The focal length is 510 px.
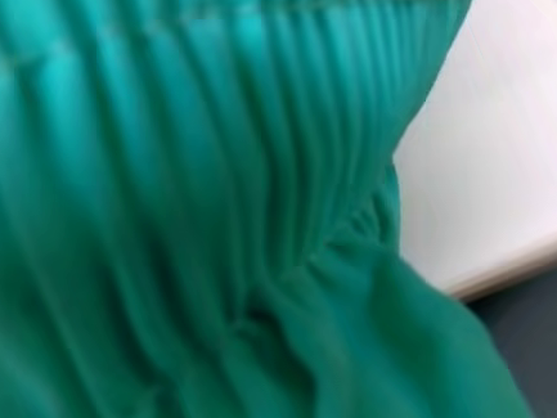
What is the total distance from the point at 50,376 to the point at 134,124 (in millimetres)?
42

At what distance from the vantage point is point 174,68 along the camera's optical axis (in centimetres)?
8.2

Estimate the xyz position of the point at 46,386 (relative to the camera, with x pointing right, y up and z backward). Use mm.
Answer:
(-36, -28, -76)

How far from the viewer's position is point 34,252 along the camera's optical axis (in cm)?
7.3

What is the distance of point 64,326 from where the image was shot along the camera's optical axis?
7.7 centimetres

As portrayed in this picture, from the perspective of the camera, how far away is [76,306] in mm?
78

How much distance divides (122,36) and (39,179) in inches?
0.95

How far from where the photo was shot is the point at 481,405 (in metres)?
0.083

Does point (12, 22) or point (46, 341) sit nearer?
point (12, 22)

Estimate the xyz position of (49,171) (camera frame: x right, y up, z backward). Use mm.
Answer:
(-34, 6, -75)

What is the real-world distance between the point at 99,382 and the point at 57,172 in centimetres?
3.4

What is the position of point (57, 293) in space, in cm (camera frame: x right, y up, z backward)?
(-3.4, -1.3, -7.6)

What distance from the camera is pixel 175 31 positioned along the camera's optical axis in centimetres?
8.1

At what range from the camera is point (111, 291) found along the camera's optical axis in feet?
0.266

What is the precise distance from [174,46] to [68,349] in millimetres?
51

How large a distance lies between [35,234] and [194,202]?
2.6cm

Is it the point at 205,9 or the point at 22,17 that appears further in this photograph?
the point at 205,9

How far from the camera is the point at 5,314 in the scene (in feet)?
0.235

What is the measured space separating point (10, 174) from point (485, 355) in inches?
3.28

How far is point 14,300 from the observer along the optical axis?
72mm
